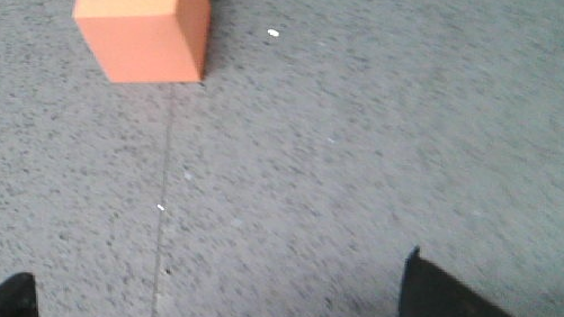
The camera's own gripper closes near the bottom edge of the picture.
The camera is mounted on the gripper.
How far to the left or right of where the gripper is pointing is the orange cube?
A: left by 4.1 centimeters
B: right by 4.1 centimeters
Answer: A: left by 4.1 centimeters
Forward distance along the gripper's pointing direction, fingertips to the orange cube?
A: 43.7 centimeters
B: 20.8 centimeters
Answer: B: 20.8 centimeters
